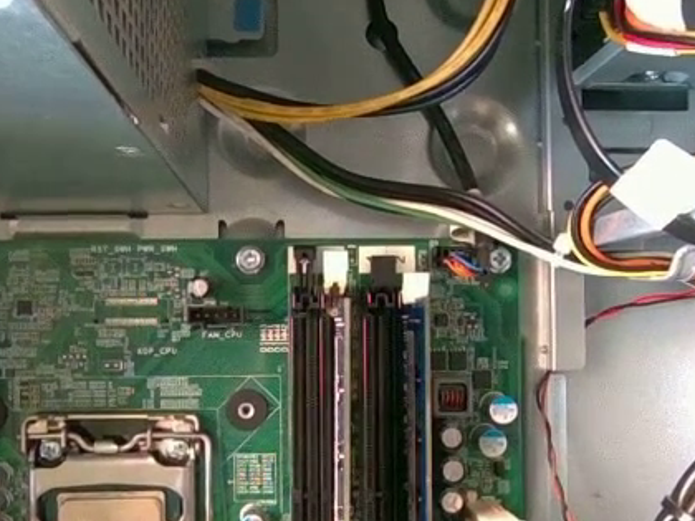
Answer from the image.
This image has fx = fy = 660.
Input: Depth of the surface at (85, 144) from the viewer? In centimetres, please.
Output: 11.8
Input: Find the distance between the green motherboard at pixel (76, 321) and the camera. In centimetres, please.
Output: 18.4
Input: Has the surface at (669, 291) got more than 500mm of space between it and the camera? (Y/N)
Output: N
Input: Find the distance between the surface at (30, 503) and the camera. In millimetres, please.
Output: 173
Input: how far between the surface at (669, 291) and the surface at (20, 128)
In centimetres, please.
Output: 19.2
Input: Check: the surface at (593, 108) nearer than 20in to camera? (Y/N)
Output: Y
